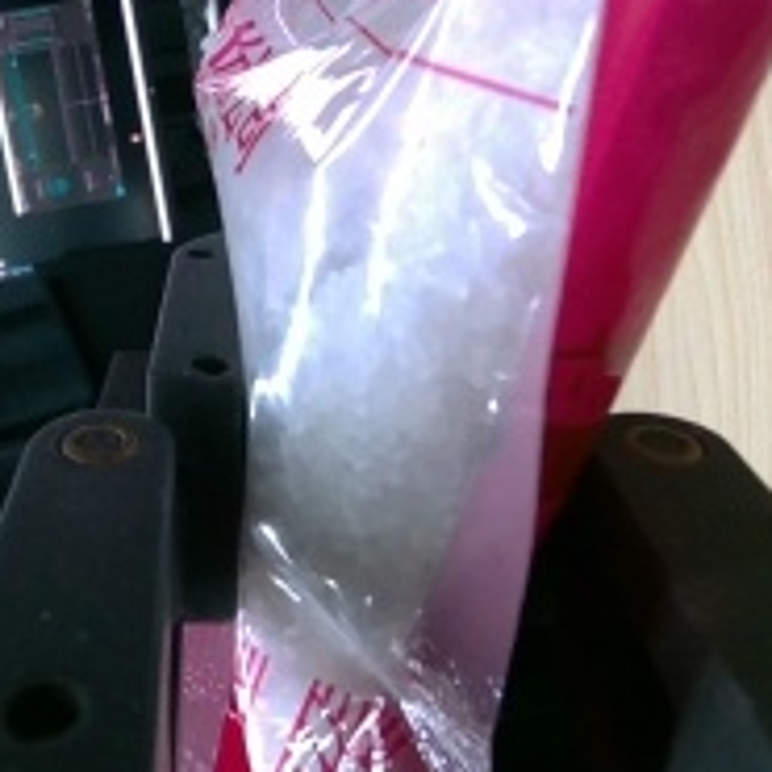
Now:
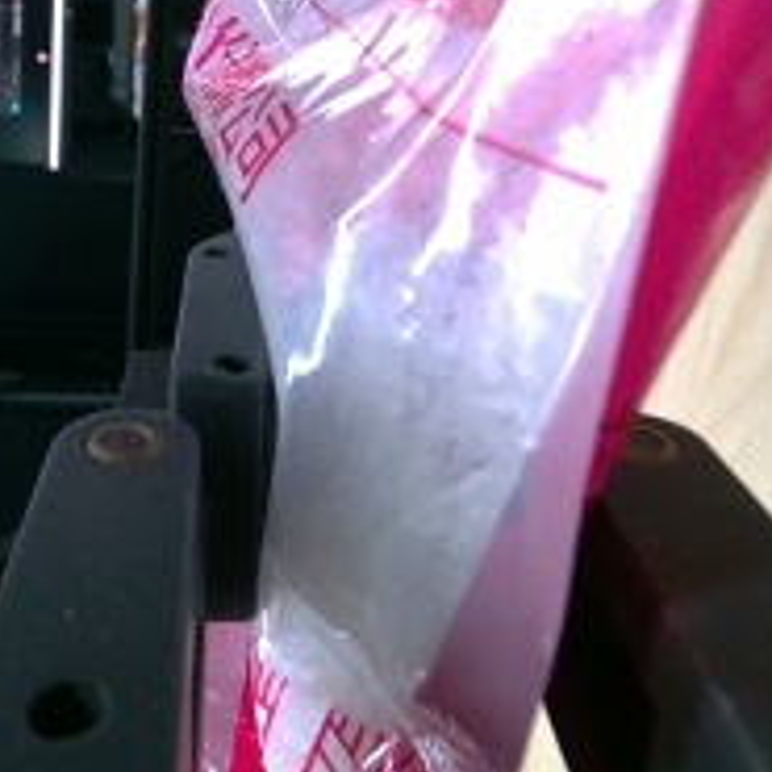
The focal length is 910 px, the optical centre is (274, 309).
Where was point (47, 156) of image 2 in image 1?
[159, 228]
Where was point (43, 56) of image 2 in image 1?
[136, 136]
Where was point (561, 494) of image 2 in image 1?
moved
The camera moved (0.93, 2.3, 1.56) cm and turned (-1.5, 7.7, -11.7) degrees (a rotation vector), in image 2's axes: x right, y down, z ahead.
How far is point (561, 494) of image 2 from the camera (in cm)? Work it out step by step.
Same point in image 1: it moved, so can't triangulate
Estimated depth ≈ 6.2 cm
